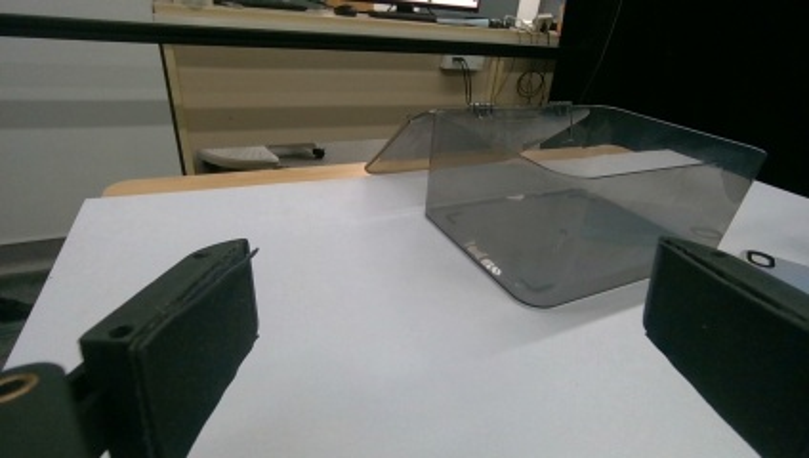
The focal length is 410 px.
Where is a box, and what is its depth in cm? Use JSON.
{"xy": [563, 184], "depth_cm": 24.0}
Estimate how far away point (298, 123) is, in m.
1.437
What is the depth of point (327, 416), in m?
0.194
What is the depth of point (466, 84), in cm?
161.5
